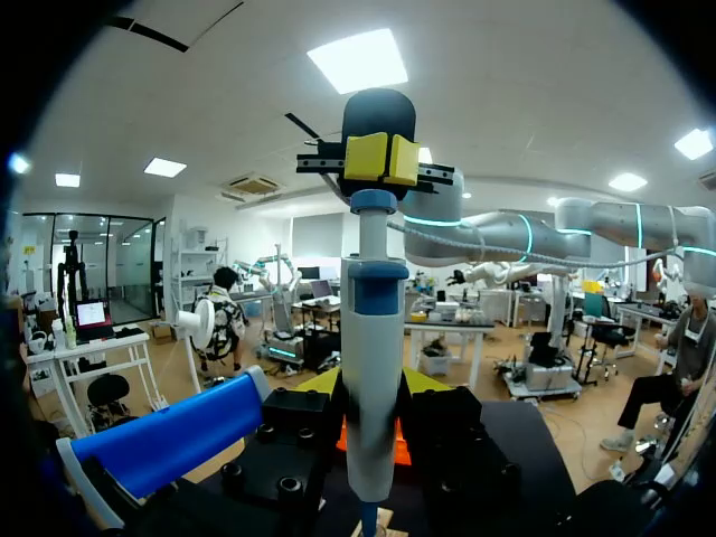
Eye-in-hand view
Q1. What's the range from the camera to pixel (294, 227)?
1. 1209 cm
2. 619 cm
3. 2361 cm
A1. 2. 619 cm

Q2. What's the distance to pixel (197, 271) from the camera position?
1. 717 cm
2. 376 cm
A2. 2. 376 cm

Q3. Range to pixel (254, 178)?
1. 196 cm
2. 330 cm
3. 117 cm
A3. 2. 330 cm

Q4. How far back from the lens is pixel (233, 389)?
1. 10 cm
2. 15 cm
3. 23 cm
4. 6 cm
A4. 3. 23 cm

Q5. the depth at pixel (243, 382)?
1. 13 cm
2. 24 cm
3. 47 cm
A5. 2. 24 cm

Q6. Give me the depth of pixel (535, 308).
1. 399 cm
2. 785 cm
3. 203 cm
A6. 1. 399 cm

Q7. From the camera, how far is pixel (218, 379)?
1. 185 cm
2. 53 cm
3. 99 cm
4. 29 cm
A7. 1. 185 cm

